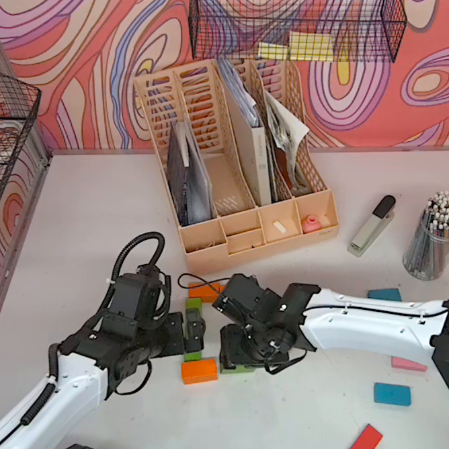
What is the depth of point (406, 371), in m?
0.883
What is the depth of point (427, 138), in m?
1.251
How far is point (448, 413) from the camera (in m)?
0.842
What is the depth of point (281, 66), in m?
1.078
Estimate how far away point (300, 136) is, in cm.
99.2
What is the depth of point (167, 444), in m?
0.830
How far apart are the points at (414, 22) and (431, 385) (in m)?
0.714
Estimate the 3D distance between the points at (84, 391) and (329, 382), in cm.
47.8
